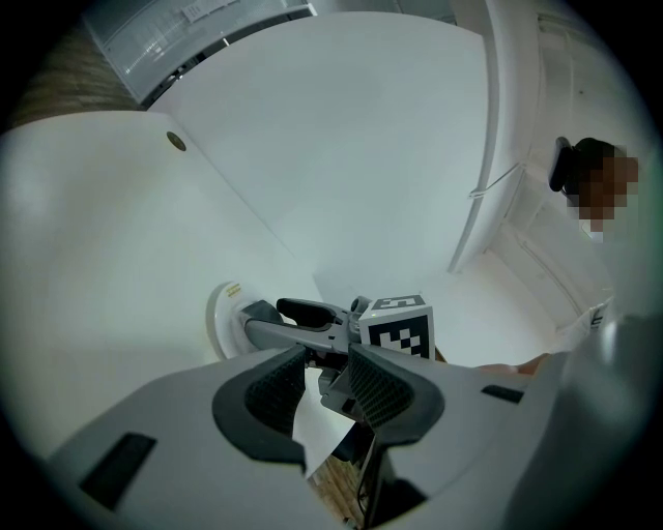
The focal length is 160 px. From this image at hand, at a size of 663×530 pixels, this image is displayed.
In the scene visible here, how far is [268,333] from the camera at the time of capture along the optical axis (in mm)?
156

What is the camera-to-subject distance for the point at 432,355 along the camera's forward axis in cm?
12.1

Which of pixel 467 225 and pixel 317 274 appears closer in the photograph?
pixel 317 274

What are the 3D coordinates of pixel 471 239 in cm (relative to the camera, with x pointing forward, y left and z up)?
(134.2, -151.7, 28.6)

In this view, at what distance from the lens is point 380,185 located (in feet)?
2.02

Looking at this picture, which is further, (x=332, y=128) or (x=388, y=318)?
(x=332, y=128)

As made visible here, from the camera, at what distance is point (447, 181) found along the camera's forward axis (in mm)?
732

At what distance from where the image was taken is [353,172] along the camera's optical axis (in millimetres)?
534

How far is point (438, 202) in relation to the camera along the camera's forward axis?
0.83 m

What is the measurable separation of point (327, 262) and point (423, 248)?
83.7 cm

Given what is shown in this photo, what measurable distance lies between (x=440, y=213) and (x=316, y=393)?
1199mm

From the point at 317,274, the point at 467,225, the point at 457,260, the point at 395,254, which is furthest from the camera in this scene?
the point at 457,260

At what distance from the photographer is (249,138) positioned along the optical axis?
0.34 meters

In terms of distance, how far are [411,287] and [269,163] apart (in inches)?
69.90

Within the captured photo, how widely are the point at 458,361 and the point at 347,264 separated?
2045 mm

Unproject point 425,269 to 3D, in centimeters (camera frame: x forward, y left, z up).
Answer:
(147.8, -97.3, -3.7)

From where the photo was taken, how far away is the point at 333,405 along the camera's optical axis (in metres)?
0.16

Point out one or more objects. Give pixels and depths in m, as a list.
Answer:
- plate [220, 320]: 0.162 m
